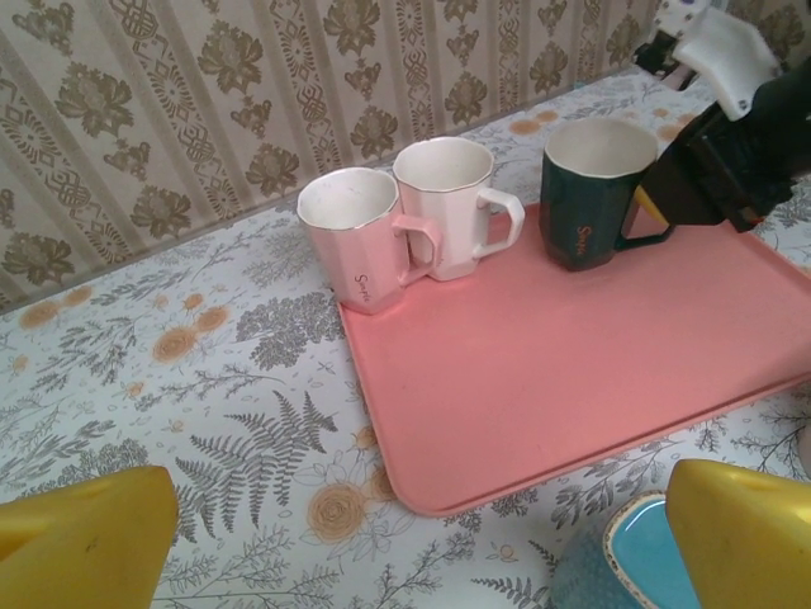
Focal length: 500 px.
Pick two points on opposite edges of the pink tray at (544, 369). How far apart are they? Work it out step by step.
Physical size ≈ 38.1 cm
Opposite edges: (367, 407), (776, 252)
Size in pixels = √((776 - 367)² + (407 - 252)²) = 437 px
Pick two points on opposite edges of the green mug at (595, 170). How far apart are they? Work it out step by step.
Physical size ≈ 11.9 cm
Opposite edges: (585, 119), (612, 257)
Size in pixels = √((612 - 585)² + (257 - 119)²) = 141 px
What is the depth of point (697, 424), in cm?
34.7
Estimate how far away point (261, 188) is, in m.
0.625
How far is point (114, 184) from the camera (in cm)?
54.3
